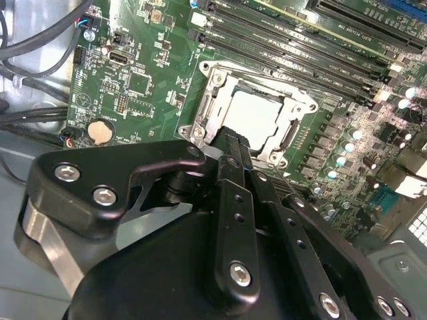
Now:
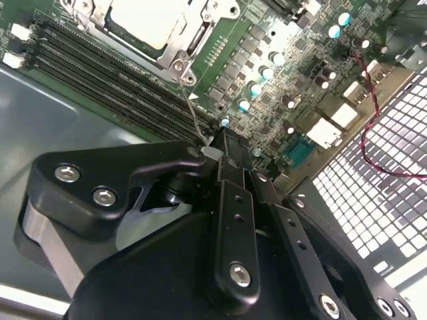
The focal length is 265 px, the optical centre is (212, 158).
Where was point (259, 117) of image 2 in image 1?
[344, 178]
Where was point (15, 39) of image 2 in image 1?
hidden
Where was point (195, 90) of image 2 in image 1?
[288, 169]
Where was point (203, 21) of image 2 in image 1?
[290, 121]
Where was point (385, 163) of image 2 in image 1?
out of view
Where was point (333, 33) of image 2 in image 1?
[403, 105]
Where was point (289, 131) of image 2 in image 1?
[375, 186]
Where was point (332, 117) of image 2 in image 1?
[416, 172]
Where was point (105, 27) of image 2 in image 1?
hidden
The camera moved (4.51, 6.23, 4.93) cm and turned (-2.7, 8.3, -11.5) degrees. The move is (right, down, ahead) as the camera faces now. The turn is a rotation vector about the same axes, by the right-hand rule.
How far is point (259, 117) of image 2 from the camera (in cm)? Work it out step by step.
In image 1: (344, 178)
Lens distortion: small
Corrected for the turn = (344, 178) rotated by (2.7, -8.3, 11.5) degrees = (294, 185)
Parallax in y = 185 - 117 = 68 px
Pixels from centre = 185 - 158 = 27 px
Depth = (focal length × move down - pixels from centre × move ahead) / parallax = (265 × 6.23 - 27 × 4.93) / 68 = (1650.95 - 133.11) / 68 = 1517.84 / 68 = 22.3 cm
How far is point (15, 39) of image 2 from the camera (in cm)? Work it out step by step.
In image 1: hidden, so can't triangulate
Depth by eye ≈ 16.9 cm
